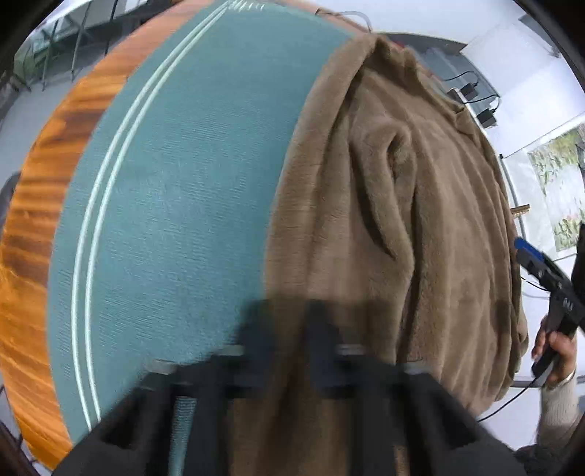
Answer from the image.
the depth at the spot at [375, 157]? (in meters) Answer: 0.133 m
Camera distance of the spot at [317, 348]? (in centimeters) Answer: 8.3 cm
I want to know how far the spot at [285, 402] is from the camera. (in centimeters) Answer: 10.7 cm
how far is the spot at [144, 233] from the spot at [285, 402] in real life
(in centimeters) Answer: 12.8 cm
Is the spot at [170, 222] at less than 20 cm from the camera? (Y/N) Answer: Y
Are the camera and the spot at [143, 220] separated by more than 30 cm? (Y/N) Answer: N
